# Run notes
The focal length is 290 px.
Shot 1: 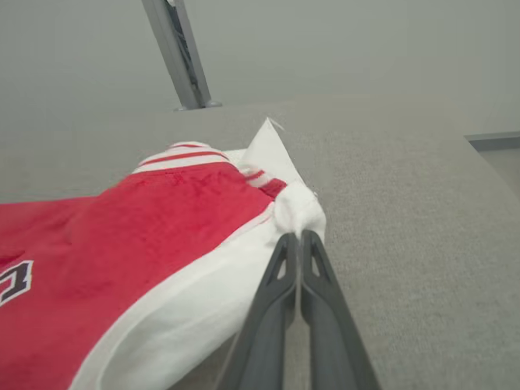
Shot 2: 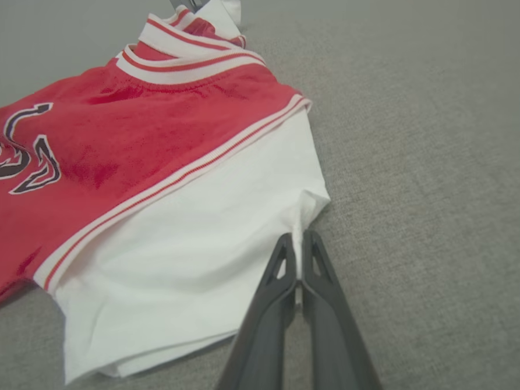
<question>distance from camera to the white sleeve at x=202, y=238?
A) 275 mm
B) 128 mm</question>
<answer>B) 128 mm</answer>
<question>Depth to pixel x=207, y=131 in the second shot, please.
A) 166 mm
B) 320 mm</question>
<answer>A) 166 mm</answer>
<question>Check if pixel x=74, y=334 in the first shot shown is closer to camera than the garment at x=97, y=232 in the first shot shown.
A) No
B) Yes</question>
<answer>B) Yes</answer>
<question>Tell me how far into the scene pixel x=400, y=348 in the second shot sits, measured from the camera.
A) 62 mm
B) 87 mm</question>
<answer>B) 87 mm</answer>
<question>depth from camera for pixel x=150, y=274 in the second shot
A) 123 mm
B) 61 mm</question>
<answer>A) 123 mm</answer>
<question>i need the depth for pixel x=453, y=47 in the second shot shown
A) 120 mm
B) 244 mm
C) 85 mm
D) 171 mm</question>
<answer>D) 171 mm</answer>
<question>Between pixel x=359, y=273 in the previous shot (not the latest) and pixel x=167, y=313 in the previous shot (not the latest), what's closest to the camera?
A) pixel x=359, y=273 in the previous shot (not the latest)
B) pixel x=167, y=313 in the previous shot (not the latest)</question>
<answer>B) pixel x=167, y=313 in the previous shot (not the latest)</answer>
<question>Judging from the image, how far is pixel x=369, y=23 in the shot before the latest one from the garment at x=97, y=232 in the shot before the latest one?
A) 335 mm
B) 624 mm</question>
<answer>B) 624 mm</answer>
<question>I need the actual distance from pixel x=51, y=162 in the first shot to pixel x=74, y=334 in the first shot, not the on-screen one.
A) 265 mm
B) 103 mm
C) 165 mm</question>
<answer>A) 265 mm</answer>
